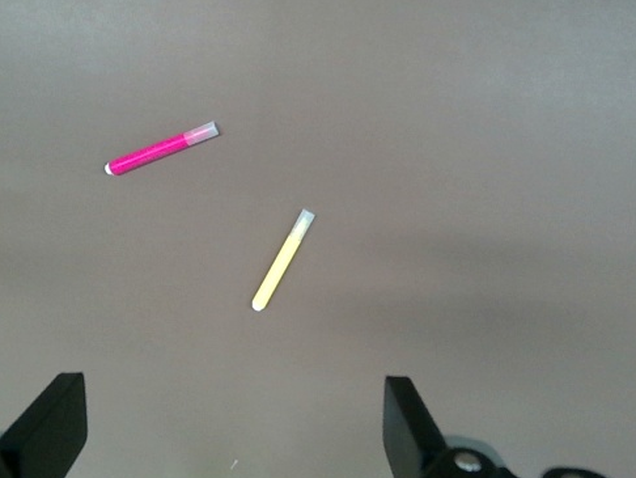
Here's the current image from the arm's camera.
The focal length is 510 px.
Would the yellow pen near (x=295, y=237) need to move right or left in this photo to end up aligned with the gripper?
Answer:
Left
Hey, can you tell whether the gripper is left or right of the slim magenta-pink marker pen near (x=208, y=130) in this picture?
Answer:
Right
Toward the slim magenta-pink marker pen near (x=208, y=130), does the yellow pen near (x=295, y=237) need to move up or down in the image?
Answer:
Up
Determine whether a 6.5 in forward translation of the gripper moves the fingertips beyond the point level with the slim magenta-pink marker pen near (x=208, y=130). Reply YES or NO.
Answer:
NO
